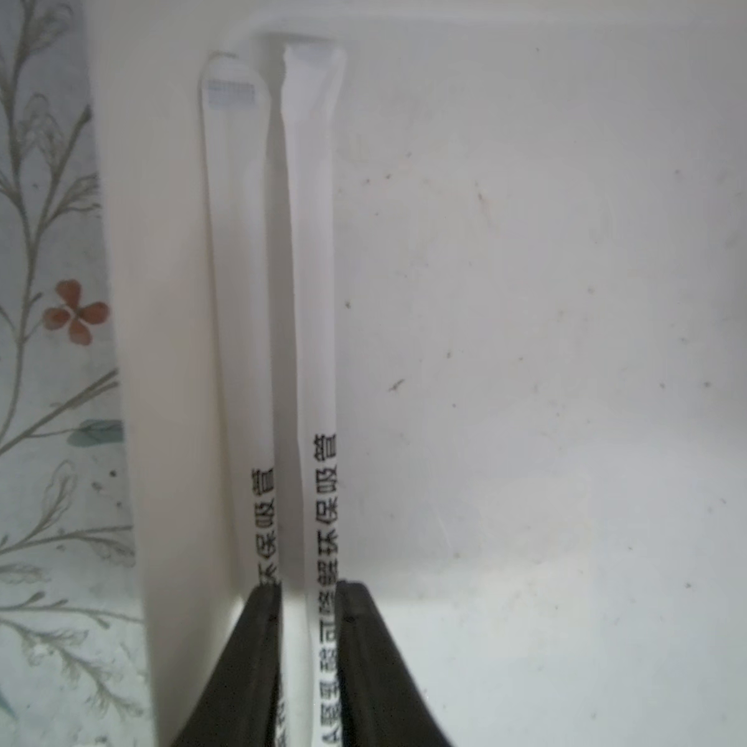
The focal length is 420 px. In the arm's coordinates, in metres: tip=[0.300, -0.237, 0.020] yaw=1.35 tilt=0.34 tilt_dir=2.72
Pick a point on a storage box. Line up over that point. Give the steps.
Storage box: pixel (592, 388)
Going straight down, the gripper lands at: (324, 592)
Offset right in the image ≈ 0.066 m
Offset up in the image ≈ 0.045 m
Image right, in the arm's axes = (cos(yaw), sin(yaw)) = (cos(1.35), sin(1.35)) = (0.219, 0.976)
Image up, in the arm's axes = (-sin(yaw), cos(yaw)) = (-0.976, 0.219)
Move = offset right × image right + offset up × image up = 0.066 × (0.219, 0.976) + 0.045 × (-0.976, 0.219) = (-0.029, 0.074) m
New position = tip + move = (0.300, -0.237) + (-0.029, 0.074) = (0.271, -0.163) m
Length of the move = √((-0.029)² + 0.074²) = 0.079 m
Lined up before moving (within 0.02 m)? 0.079 ≥ 0.02, so no
